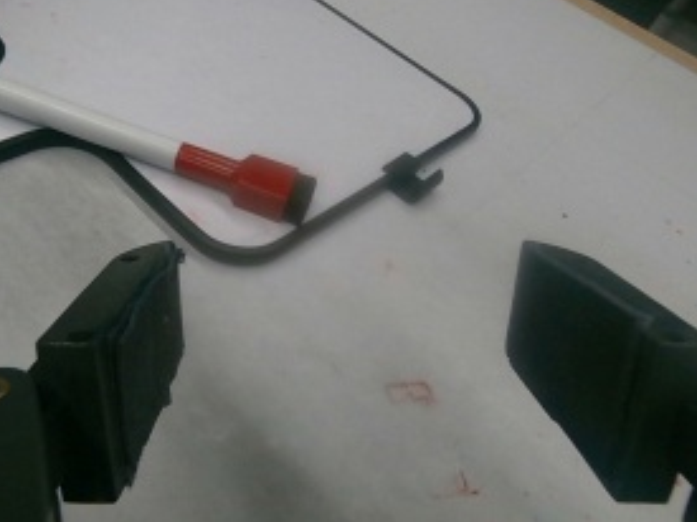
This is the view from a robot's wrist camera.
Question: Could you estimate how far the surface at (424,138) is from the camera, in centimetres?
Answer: approx. 23 centimetres

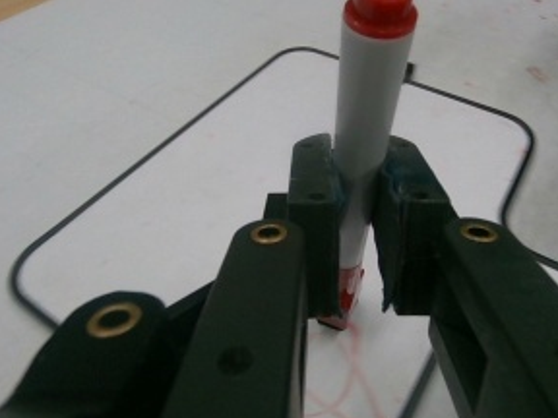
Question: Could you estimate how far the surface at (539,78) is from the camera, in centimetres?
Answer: approx. 24 centimetres

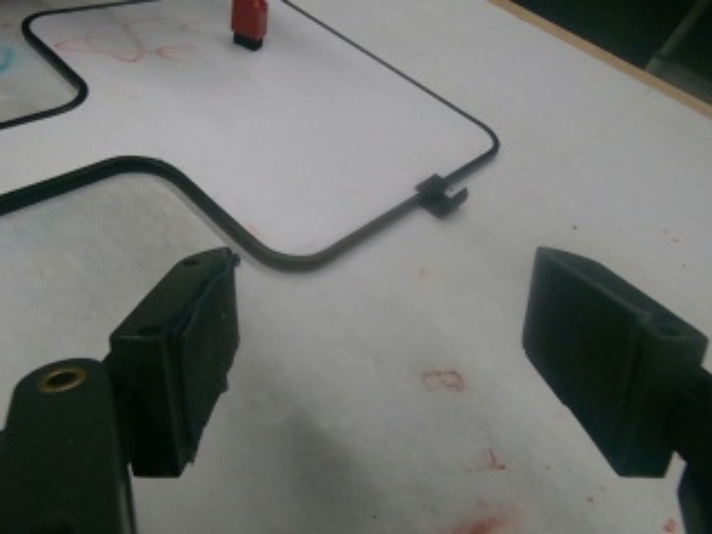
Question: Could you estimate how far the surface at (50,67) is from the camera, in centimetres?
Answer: approx. 21 centimetres

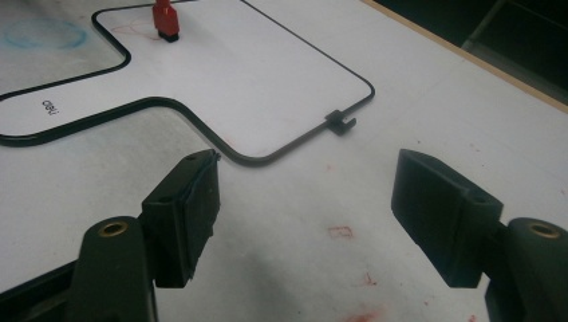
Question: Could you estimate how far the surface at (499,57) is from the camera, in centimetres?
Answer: approx. 129 centimetres

